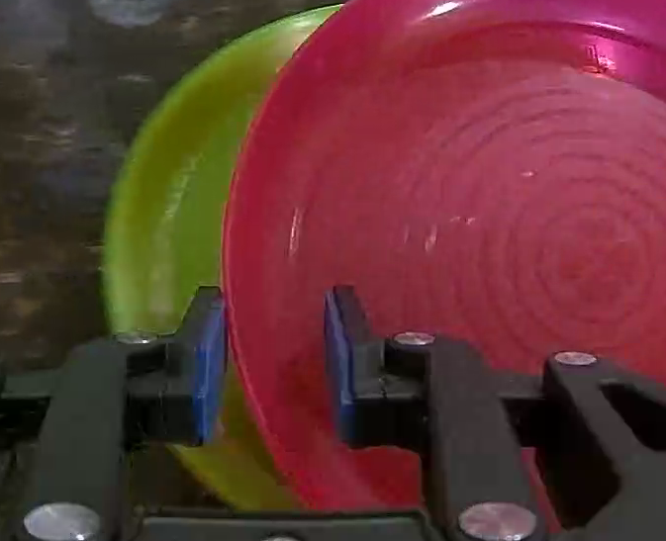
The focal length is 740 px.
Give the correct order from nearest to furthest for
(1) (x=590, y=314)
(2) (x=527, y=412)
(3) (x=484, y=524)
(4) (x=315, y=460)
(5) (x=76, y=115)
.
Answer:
(3) (x=484, y=524) < (2) (x=527, y=412) < (4) (x=315, y=460) < (1) (x=590, y=314) < (5) (x=76, y=115)

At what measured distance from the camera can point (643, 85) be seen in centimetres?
19.8

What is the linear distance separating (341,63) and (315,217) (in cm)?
4.0

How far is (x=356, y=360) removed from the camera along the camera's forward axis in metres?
0.114

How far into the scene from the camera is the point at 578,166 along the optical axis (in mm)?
191

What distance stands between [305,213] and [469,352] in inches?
3.35

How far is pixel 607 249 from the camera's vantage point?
0.185 meters

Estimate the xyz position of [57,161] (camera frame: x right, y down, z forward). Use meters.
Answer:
(-0.093, -0.035, 0.237)

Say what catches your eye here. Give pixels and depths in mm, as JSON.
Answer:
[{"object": "pink plate", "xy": [554, 222], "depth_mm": 186}, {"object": "green plate", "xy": [178, 172], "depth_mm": 218}]

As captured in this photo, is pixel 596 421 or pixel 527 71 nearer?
pixel 596 421

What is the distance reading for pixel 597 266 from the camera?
18.4cm

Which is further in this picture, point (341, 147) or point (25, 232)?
point (25, 232)

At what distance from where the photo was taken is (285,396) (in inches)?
6.20

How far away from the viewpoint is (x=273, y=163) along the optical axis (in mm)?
173

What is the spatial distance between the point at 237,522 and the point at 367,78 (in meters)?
0.146

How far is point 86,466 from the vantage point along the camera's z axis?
0.072m

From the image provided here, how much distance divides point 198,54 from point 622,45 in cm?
15.3

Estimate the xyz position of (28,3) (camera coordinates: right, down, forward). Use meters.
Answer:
(-0.125, -0.106, 0.269)
